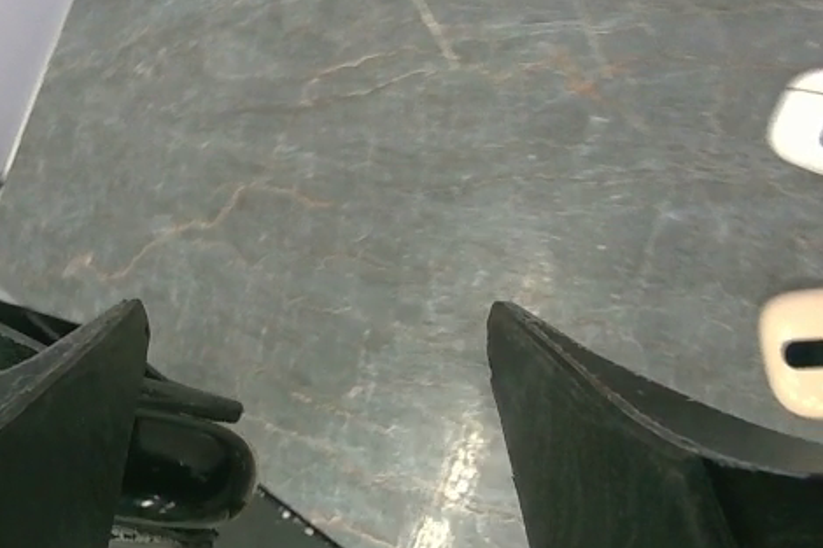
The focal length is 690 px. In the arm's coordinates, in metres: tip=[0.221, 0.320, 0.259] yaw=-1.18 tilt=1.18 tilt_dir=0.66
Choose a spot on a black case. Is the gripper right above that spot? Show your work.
Black case: pixel (182, 475)
Going straight down, the gripper lands at: (575, 353)
Gap right in the image ≈ -0.028 m
Gap up in the image ≈ -0.033 m
Image right, in the arm's axes = (cos(yaw), sin(yaw)) = (cos(-1.18), sin(-1.18)) = (0.381, -0.925)
Image up, in the arm's axes = (-sin(yaw), cos(yaw)) = (0.925, 0.381)
Move = gap right × image right + gap up × image up = -0.028 × (0.381, -0.925) + (-0.033) × (0.925, 0.381) = (-0.041, 0.013) m
New position = tip + move = (0.221, 0.320) + (-0.041, 0.013) = (0.180, 0.333) m
Length of the move = √((-0.041)² + 0.013²) = 0.043 m
Lined up (within 0.02 m)? 0.043 ≥ 0.02, so no
